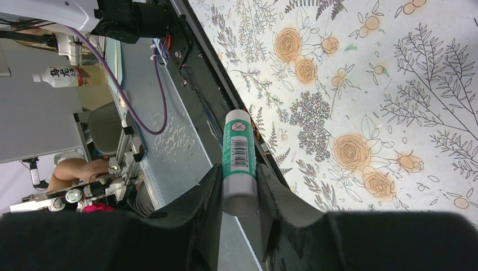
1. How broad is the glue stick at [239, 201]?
18 mm
